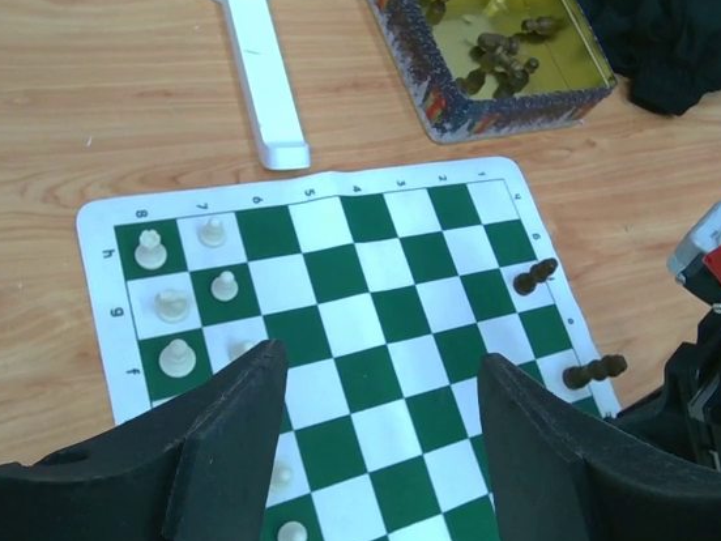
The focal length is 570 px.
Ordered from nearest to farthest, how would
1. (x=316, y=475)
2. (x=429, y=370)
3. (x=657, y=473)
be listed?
(x=657, y=473) < (x=316, y=475) < (x=429, y=370)

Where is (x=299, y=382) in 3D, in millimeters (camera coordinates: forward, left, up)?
(347, 37, -69)

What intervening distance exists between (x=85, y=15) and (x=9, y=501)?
1.446 ft

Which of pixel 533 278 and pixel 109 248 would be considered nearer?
pixel 109 248

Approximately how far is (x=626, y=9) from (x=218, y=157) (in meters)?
0.417

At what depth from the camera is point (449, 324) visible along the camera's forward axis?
39.5 cm

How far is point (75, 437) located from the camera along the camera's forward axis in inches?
11.87

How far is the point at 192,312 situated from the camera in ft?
1.131

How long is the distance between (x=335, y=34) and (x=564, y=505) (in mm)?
457

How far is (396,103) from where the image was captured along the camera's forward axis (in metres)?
0.461

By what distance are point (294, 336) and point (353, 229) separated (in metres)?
0.090

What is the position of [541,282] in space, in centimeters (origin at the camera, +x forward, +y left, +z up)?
(41.0, -13.3, -0.9)

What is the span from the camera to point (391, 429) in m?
0.353

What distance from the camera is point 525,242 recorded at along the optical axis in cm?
44.5

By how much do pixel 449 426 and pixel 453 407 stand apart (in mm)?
14

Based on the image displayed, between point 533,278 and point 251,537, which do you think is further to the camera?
point 533,278

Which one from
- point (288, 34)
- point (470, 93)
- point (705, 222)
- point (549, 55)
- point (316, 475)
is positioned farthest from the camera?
point (549, 55)

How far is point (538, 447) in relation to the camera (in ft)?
0.287

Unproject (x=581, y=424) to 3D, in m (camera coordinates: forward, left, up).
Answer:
(0.091, -0.037, -0.025)

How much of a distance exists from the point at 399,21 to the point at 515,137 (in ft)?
0.449

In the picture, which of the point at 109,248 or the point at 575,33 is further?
the point at 575,33

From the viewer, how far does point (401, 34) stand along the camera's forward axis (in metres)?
0.458

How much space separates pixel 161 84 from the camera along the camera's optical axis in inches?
15.77
